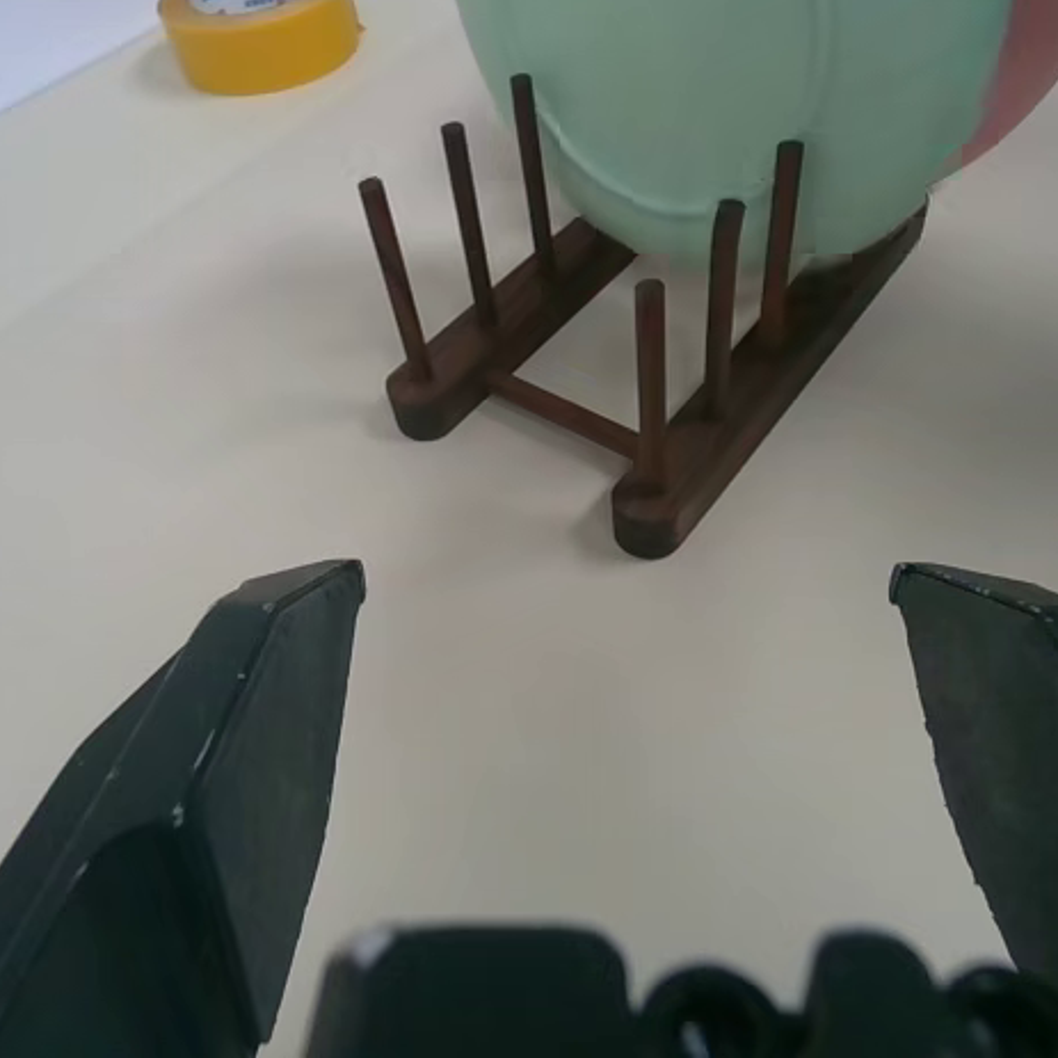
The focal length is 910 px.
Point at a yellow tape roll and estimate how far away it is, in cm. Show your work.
Pixel: (259, 21)
Opposite edges: (163, 28), (362, 28)
Size in the image = 362 − 163 = 199 px
Physical size ≈ 10.8 cm
Distance = focal length × physical size / size in the image = 910 × 10.8 / 199 = 49.4 cm
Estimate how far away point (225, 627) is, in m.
0.075
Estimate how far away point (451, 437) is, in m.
0.319
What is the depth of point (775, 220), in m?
0.270
